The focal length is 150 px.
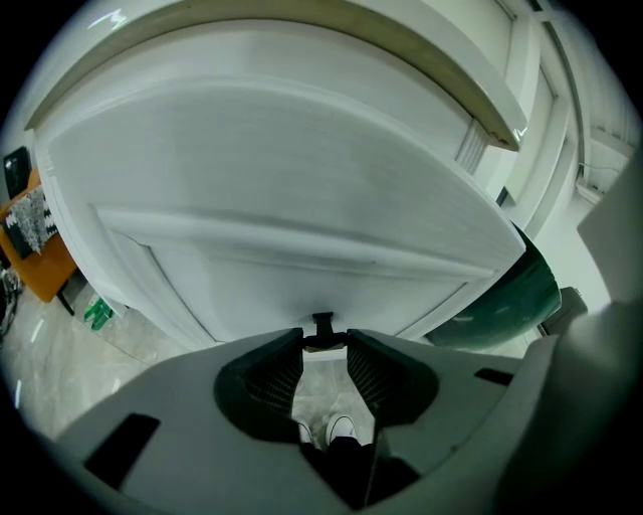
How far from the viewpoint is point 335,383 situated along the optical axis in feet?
1.26

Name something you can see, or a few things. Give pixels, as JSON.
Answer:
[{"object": "dark green tub", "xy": [512, 296]}]

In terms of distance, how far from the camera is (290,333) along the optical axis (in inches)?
3.43

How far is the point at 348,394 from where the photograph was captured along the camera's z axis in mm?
369

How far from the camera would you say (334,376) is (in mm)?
394

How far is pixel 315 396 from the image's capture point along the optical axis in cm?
35.9
